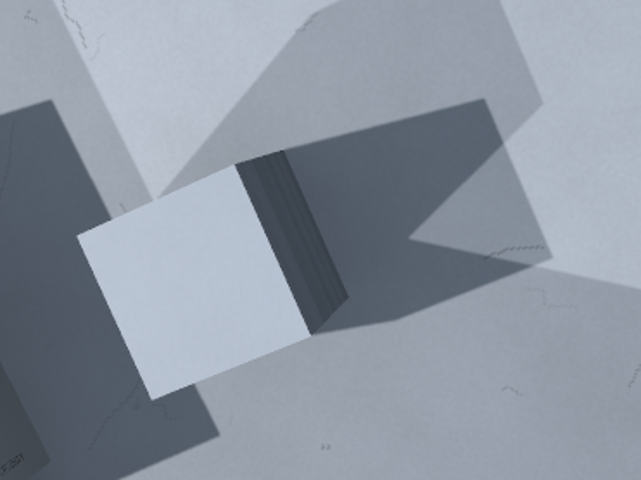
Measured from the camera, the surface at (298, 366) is 186 mm away.
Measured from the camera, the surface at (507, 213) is 173 mm away.
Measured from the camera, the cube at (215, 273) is 157 mm away.
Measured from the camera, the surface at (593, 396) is 175 mm away.
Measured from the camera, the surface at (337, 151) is 178 mm away.
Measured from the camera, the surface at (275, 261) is 155 mm away.
